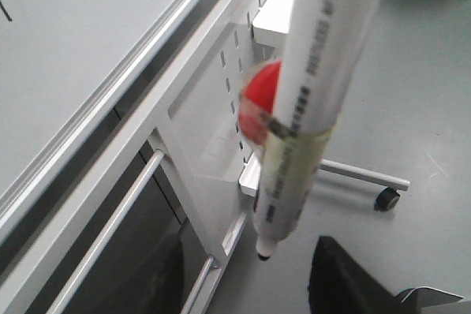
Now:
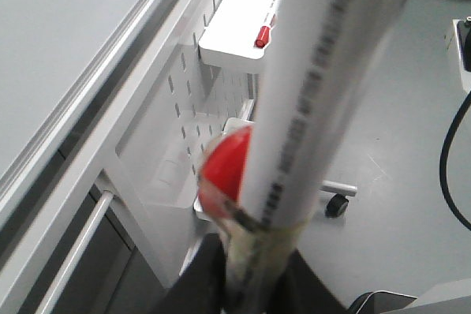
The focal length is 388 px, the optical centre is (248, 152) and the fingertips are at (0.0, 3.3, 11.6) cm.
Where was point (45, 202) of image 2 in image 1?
[103, 151]
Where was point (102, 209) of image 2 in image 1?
[154, 166]
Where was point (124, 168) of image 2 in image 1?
[175, 131]
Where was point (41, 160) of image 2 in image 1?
[103, 109]
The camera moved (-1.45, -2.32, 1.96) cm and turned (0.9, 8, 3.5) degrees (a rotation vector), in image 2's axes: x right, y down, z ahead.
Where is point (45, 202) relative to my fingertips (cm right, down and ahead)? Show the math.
In image 1: (103, 151)
Lens distortion: small
With the camera's turn undone = (103, 151) rotated by (-0.9, -8, -3.5) degrees = (38, 168)
Parallax in y = 168 - 202 = -34 px
Pixels from centre = 168 - 152 = 16 px
Depth = (focal length * move down - pixels from centre * move ahead) / parallax = (388 * (-2.32) - 16 * 1.96) / (-34) = (-900.16 - 31.36) / (-34) = -931.52 / (-34) = 27.4 cm
Right of the camera = (x - centre x) * depth / focal length = (45 - 248) * 27.4 / 388 = -14.3 cm
Down from the camera = (y - centre y) * depth / focal length = (202 - 152) * 27.4 / 388 = 3.5 cm
Offset = (right, down, depth) - fingertips = (-14.3, 3.5, 27.4) - (0.0, 3.3, 11.6) = (-14.3, 0.2, 15.8) cm
If I closed now, would that point be between the fingertips? no
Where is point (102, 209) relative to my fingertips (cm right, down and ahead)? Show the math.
In image 1: (154, 166)
Lens distortion: small
With the camera's turn undone = (154, 166) rotated by (-0.9, -8, -3.5) degrees = (95, 181)
Parallax in y = 181 - 209 = -28 px
Pixels from centre = 181 - 152 = 29 px
Depth = (focal length * move down - pixels from centre * move ahead) / parallax = (388 * (-2.32) - 29 * 1.96) / (-28) = (-900.16 - 56.84) / (-28) = -957 / (-28) = 34.2 cm
Right of the camera ≈ -12.7 cm
Down from the camera ≈ 5.0 cm
Offset = (right, down, depth) - fingertips = (-12.7, 5.0, 34.2) - (0.0, 3.3, 11.6) = (-12.7, 1.7, 22.6) cm
If I closed now, would that point be between the fingertips? no
